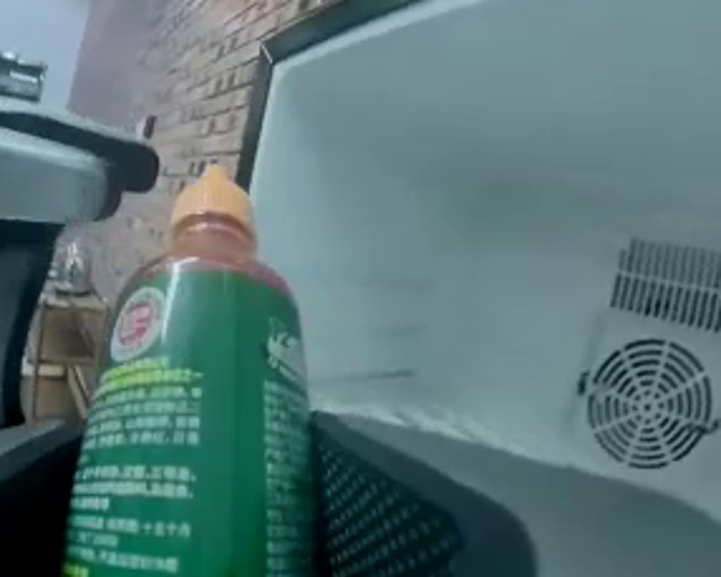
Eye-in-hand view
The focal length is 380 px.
Prompt: What distance separates point [89, 502] from the camera?
1. 10.7 cm 2. 6.8 cm
Response: 2. 6.8 cm

Prompt: What's farther from the viewpoint: point [235, 359] or point [505, 195]?
1. point [505, 195] 2. point [235, 359]
Response: 1. point [505, 195]

Prompt: What's the distance to point [550, 177] from the camera position?
1. 6.2 cm 2. 26.9 cm 3. 12.9 cm
Response: 2. 26.9 cm

